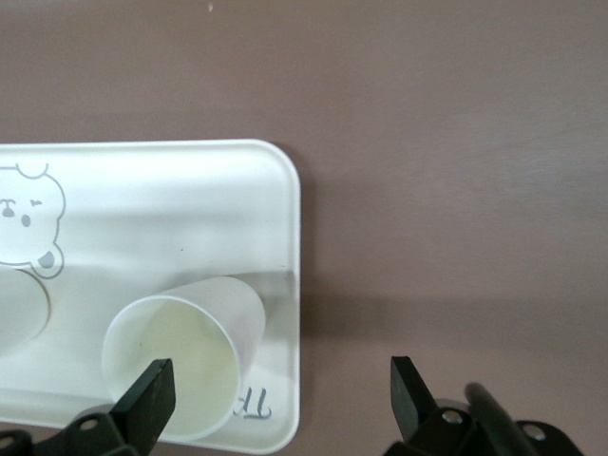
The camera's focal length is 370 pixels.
**distance from camera to the point at (x=36, y=170)? [inches] Number only.**
11.0

**Which is the more distant of the point at (x=446, y=366) and the point at (x=17, y=280)?**
point at (x=17, y=280)

**I'd like the distance from the camera to the point at (x=351, y=326). [inches] Number only.**
10.0

**How far is the point at (x=564, y=313) from me, looking through this camera? [inches] Number only.**
9.0

**Can you tell how far the point at (x=191, y=221) is from the camera? [inches] Number only.**
10.3

**What's the camera's distance to the point at (x=360, y=407)? [inches] Number only.**
10.2

